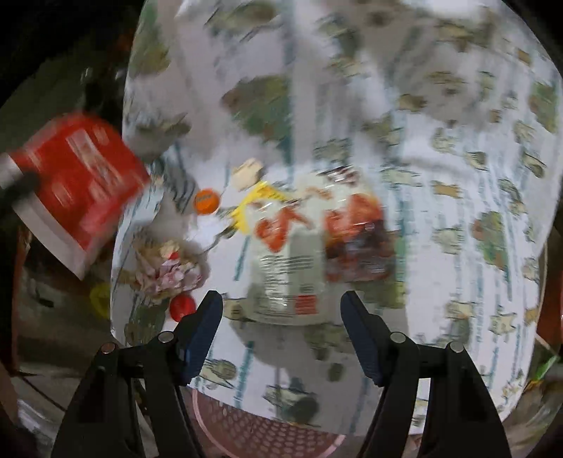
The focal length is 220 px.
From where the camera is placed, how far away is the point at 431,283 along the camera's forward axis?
0.535 ft

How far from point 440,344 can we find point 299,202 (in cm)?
20.1

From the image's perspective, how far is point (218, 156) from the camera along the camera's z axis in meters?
0.234

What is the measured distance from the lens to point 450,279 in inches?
6.27

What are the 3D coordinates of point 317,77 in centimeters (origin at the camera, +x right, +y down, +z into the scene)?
(2.8, -12.5, 13.4)

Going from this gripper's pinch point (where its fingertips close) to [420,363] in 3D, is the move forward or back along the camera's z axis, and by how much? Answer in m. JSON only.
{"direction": "back", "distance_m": 0.075}

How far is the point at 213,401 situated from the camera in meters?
0.154

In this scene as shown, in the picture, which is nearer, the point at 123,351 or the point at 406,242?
the point at 123,351

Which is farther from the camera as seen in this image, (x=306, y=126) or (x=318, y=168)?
(x=318, y=168)

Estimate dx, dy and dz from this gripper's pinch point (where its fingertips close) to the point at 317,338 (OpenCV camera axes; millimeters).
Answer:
(29, 48, 35)

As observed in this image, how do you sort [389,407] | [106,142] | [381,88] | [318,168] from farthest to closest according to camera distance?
1. [318,168]
2. [381,88]
3. [106,142]
4. [389,407]

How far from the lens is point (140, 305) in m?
0.202

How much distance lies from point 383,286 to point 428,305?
50 mm

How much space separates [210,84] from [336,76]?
10.5 centimetres

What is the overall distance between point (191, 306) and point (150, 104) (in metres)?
0.195

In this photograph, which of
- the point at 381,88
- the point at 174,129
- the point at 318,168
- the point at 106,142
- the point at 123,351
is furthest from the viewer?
the point at 318,168

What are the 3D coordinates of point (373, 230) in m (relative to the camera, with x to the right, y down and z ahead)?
(0.088, -0.006, 0.195)

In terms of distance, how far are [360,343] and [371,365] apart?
1.5 cm

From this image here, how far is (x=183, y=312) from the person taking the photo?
188 millimetres

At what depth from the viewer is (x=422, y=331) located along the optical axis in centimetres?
14.7

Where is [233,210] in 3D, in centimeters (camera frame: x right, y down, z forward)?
(-5.2, -2.9, 23.2)

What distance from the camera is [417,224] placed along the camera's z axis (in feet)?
0.621

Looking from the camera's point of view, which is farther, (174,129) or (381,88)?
(174,129)

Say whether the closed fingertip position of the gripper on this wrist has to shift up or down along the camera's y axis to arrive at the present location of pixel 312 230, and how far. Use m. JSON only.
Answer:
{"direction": "up", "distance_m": 0.043}

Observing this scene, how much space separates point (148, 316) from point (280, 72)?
0.268 meters

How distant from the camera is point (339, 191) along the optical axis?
218 mm

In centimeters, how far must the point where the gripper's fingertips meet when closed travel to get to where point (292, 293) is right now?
5.7
